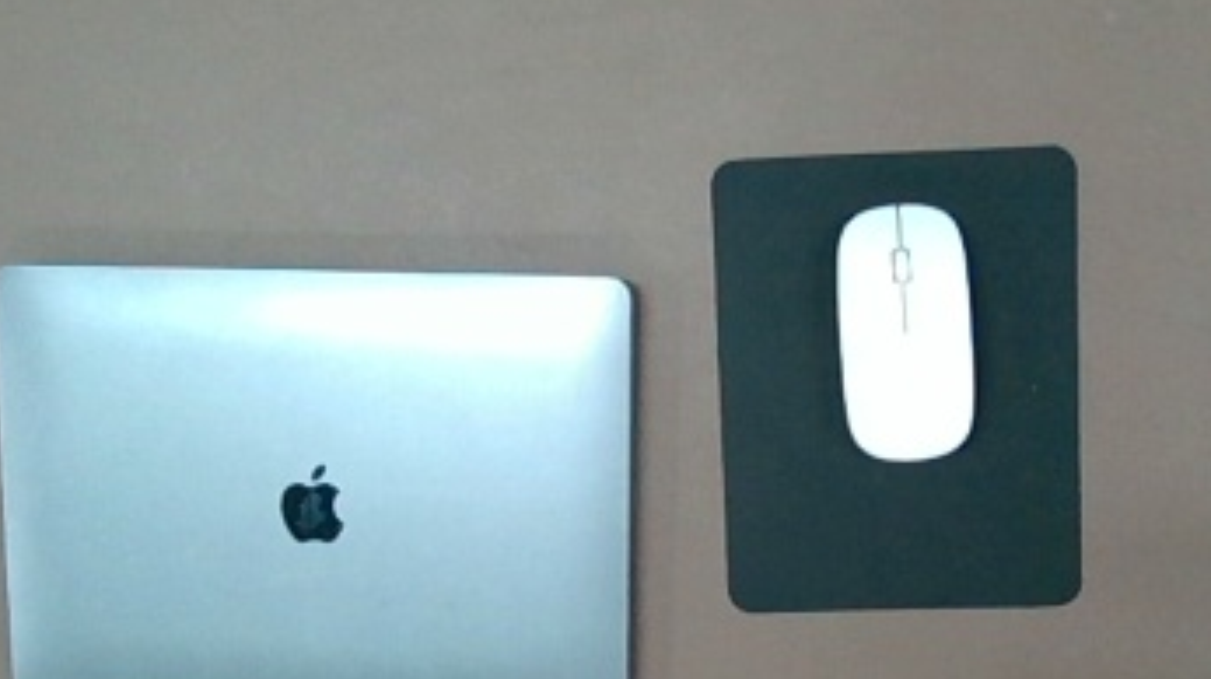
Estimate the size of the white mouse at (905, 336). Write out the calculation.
Real size ≈ 11.3 cm
Endpoints: (899, 204), (912, 459)
Size in the image = √((912 - 899)² + (459 - 204)²) = 255 px
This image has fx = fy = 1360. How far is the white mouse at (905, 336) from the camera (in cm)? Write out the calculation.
Distance from the camera = focal length · real size / size in the image = 1360 · 11.3 / 255 = 60.3 cm
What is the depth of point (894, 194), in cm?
61.1
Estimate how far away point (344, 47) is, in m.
0.617
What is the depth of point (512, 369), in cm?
62.1
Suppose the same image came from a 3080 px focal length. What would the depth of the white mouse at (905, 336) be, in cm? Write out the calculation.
Distance from the camera = focal length · real size / size in the image = 3080 · 11.3 / 255 = 136.5 cm
